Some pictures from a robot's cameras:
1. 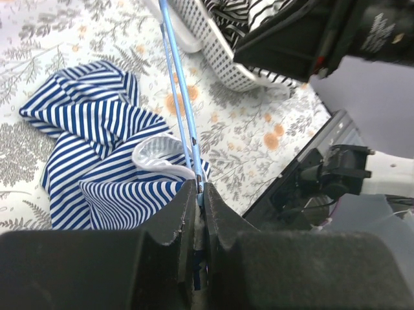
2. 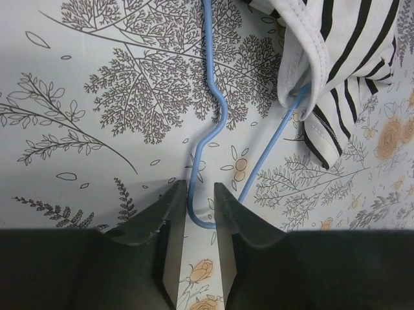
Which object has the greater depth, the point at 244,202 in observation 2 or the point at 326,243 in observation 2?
the point at 244,202 in observation 2

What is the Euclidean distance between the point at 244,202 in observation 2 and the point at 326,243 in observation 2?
about 6.0 inches

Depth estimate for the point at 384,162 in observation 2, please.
about 10.8 inches

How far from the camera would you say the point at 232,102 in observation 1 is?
about 20.7 inches

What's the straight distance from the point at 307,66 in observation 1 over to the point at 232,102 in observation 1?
about 11.1 inches

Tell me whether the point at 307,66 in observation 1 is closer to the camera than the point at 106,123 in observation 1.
yes

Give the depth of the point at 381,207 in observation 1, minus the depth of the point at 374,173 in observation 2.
15.9 inches

